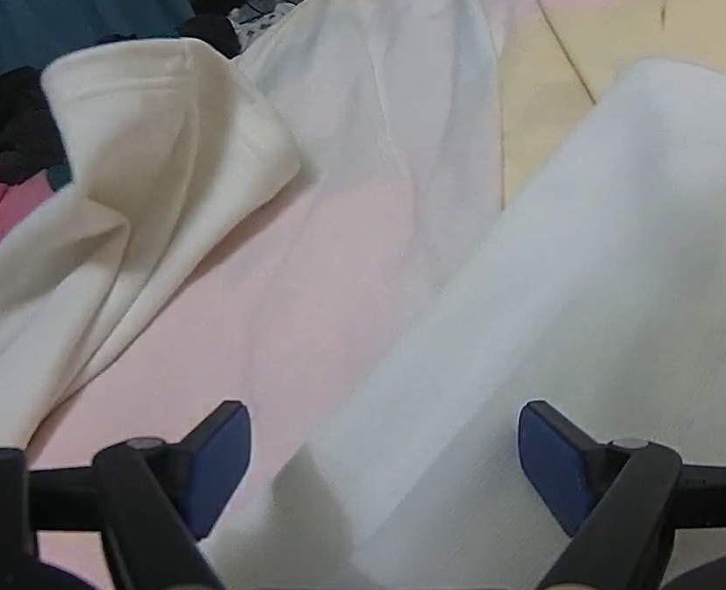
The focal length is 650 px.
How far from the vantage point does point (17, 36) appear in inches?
45.92

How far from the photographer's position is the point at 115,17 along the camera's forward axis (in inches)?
49.11

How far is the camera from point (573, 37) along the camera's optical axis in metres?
0.295

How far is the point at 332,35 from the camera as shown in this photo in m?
0.414

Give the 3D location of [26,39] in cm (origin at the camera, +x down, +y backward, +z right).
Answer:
(-52.9, -117.7, -71.4)

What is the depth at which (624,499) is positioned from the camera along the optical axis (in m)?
0.075

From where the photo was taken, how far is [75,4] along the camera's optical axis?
47.20 inches

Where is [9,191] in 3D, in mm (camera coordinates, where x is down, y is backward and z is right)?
(-170, -1000, -608)

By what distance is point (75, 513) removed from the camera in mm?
81

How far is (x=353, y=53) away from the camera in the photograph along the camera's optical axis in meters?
0.380

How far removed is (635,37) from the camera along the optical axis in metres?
0.277
